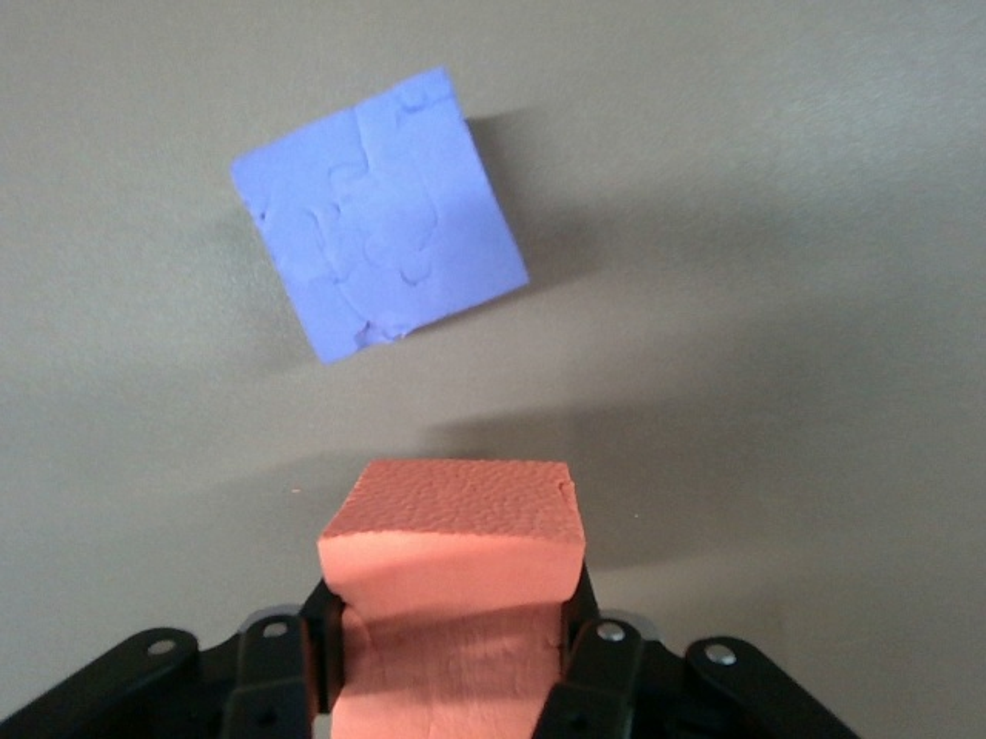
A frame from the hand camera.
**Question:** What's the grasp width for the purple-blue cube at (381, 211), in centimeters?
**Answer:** 5.9 cm wide.

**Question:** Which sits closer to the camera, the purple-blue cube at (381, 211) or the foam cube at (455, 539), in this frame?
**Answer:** Pretty sure it's the foam cube.

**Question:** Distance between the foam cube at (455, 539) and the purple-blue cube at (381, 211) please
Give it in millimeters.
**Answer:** Just about 84 mm.

